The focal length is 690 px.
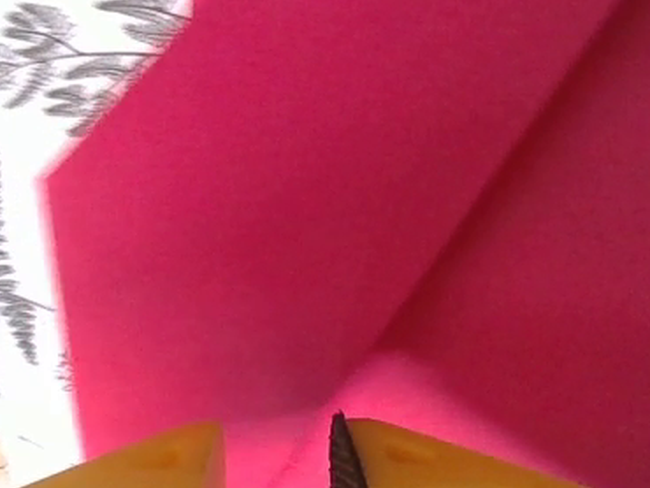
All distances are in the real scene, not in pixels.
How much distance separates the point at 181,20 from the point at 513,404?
0.080 metres

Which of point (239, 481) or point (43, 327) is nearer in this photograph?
point (239, 481)

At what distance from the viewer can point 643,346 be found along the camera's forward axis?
0.091 m

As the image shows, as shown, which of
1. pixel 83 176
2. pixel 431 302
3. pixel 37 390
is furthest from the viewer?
pixel 37 390

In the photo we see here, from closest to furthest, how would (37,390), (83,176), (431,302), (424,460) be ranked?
(424,460), (431,302), (83,176), (37,390)

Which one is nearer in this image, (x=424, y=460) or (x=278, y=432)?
(x=424, y=460)

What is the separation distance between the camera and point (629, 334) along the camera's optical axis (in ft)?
0.301

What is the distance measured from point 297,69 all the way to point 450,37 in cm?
2.4

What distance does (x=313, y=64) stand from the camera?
10.1cm

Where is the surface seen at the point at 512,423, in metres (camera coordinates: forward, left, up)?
(0.101, -0.026, -0.025)

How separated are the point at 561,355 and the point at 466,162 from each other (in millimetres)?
29

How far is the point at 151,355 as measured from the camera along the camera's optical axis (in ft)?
0.417

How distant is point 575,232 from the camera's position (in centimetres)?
9.1

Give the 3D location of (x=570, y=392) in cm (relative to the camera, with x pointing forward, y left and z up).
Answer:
(9.6, -3.3, -2.0)

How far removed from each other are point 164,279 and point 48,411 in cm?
5.7

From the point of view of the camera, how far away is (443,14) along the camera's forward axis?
91mm

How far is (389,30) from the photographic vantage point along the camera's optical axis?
94 mm

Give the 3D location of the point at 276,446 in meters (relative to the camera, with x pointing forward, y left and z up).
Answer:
(0.111, 0.008, -0.032)

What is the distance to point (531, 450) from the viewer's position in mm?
101

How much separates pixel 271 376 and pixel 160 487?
3.9 cm

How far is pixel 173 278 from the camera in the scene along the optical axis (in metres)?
0.122

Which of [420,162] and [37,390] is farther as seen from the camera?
[37,390]
